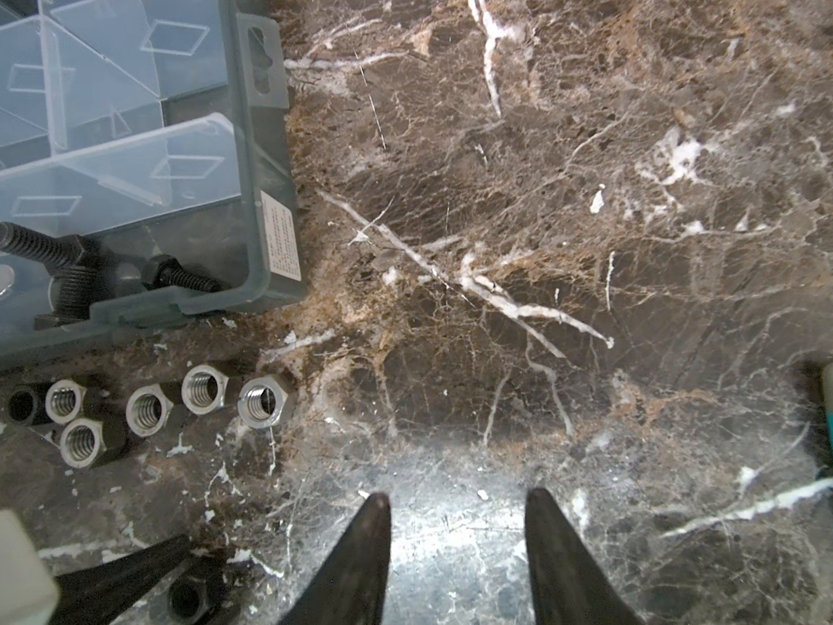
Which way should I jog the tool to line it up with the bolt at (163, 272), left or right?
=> left
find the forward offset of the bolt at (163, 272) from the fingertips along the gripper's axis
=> 10.8 cm
